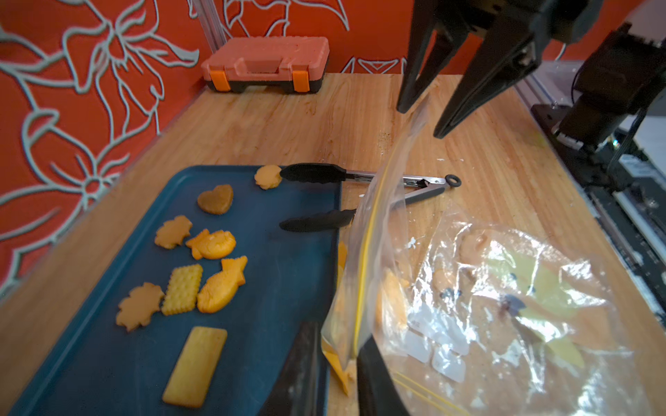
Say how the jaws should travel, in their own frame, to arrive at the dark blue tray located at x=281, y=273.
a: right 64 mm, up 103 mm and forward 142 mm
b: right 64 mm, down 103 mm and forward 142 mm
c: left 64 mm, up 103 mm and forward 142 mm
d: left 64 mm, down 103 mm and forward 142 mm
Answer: d
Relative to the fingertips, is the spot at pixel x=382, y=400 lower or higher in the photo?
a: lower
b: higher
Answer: a
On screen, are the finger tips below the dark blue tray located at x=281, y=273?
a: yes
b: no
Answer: a
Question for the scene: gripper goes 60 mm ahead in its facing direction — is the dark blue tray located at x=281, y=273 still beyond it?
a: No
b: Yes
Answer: b
